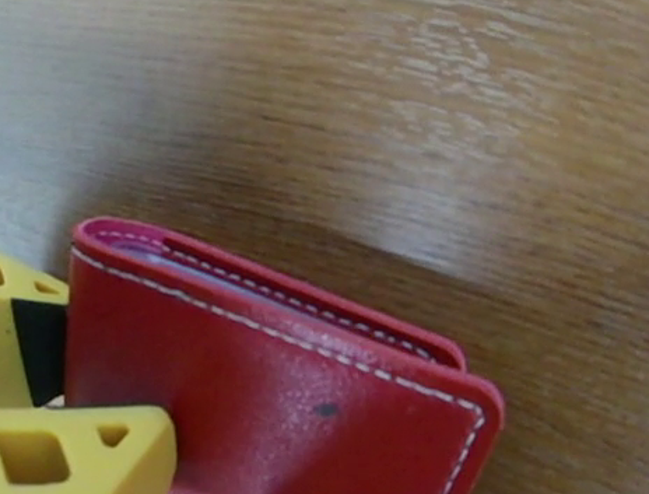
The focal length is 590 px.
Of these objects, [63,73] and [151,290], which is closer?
[151,290]

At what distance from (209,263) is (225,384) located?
2.0cm

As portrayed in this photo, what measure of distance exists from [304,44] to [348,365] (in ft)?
0.165

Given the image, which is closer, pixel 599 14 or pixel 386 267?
pixel 599 14

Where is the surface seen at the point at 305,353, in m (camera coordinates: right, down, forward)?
(-0.003, 0.015, 0.083)

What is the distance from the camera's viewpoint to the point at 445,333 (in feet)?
0.299

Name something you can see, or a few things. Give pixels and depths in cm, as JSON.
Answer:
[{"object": "card holder", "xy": [286, 426], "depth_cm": 8.6}]

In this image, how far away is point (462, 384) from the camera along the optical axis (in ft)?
0.253

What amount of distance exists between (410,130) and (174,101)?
1.72 inches

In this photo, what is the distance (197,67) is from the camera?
10.0cm

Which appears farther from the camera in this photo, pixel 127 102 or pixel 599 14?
pixel 127 102

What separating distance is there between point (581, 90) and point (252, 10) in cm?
5.4

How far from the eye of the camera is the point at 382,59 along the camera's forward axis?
0.285 ft

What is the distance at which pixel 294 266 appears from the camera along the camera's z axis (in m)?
0.100

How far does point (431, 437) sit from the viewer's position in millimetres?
79

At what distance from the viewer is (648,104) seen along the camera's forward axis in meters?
0.072

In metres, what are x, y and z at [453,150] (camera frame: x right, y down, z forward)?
(0.019, -0.014, 0.086)

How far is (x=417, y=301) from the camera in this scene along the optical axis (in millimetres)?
92
